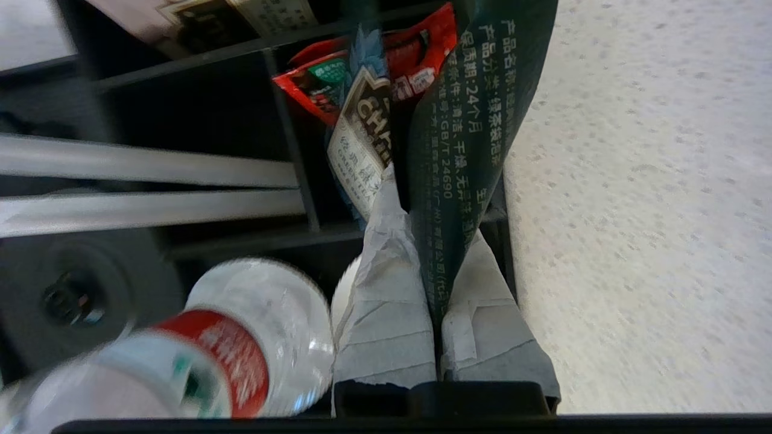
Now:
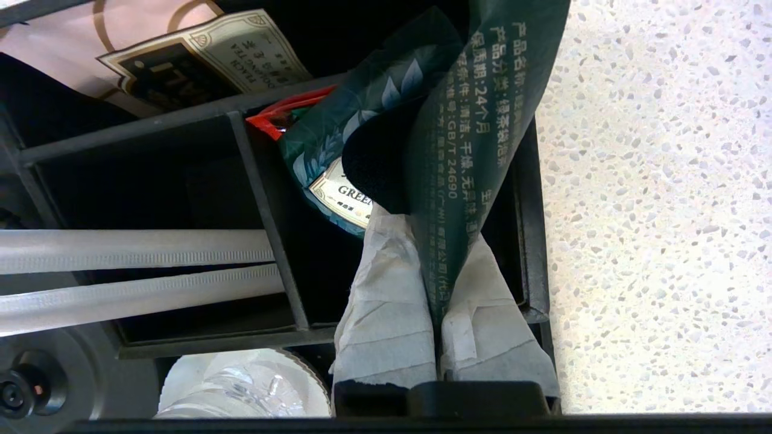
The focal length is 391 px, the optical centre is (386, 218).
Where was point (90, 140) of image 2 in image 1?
[151, 73]
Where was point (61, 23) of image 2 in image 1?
out of view
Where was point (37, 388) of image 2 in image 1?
[81, 299]
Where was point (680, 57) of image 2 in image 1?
[623, 27]
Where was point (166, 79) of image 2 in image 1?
[208, 28]
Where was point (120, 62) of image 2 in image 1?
[174, 13]
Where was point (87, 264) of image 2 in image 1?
[141, 177]
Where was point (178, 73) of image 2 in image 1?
[218, 23]
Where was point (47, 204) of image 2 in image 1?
[112, 125]
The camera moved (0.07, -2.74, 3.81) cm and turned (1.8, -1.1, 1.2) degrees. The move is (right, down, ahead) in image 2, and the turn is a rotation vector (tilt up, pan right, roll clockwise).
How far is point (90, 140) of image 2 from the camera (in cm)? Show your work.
Same point in image 1: (151, 73)
Lens distortion: small
Corrected for the turn = (151, 73) rotated by (-1.8, 1.1, -1.2) degrees = (161, 93)
Parallax in x = 161 - 90 = 71 px
Pixels from centre = 161 - 386 = -225 px
Depth = (focal length · move right - pixels from centre · move ahead) / parallax = (391 · 0.07 - (-225) · 3.81) / 71 = (27.37 - (-857.25)) / 71 = 884.62 / 71 = 12.5 cm
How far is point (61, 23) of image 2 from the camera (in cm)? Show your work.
Same point in image 1: out of view, so can't triangulate
Depth ≈ 11.3 cm
